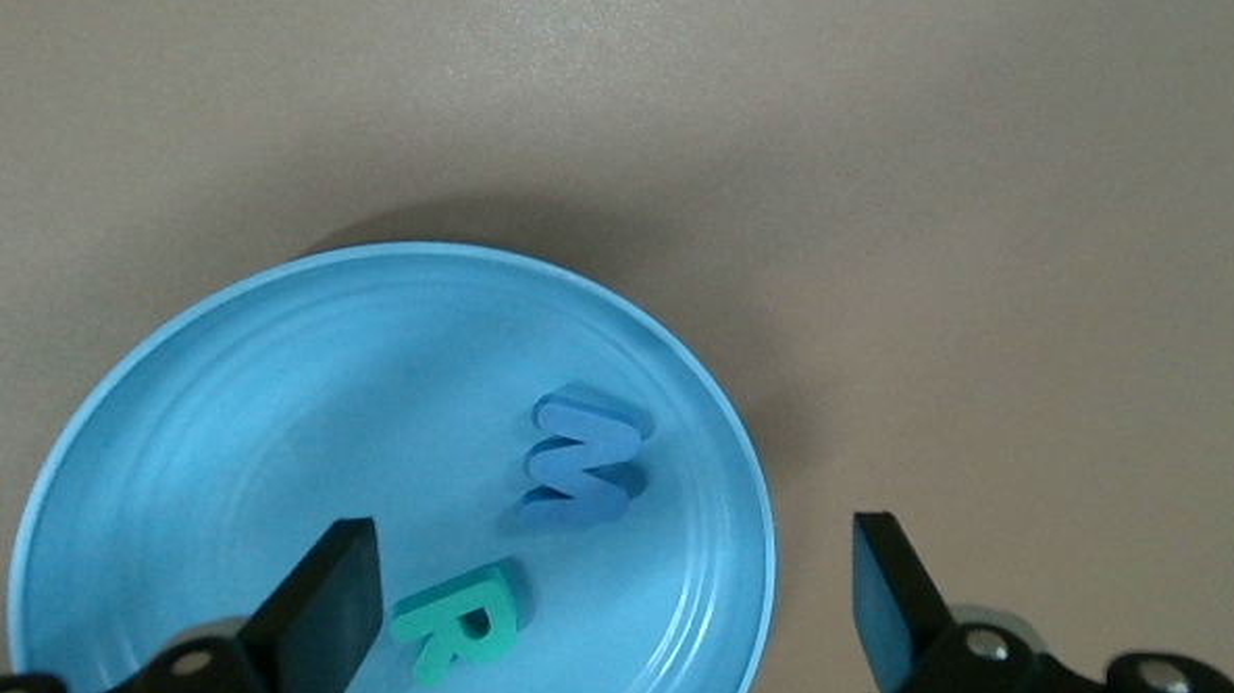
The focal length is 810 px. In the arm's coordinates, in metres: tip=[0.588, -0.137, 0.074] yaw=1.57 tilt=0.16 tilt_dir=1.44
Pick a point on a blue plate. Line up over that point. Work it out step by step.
Blue plate: at (363, 379)
Spot straight below the gripper: (592, 406)
Error right in the image: about -0.064 m
Error up in the image: about 0.010 m
Image right, in the arm's axes = (cos(yaw), sin(yaw)) = (cos(1.57), sin(1.57)) = (0.001, 1.000)
Image up, in the arm's axes = (-sin(yaw), cos(yaw)) = (-1.000, 0.001)
Move = error right * image right + error up * image up = -0.064 * (0.001, 1.000) + 0.010 * (-1.000, 0.001) = (-0.010, -0.064) m
Target = tip + move = (0.588, -0.137) + (-0.010, -0.064) = (0.578, -0.201) m
Distance to move = sqrt((-0.010)^2 + (-0.064)^2) = 0.065 m
Lined up to begin with (within 0.02 m)? 0.065 >= 0.02, so no
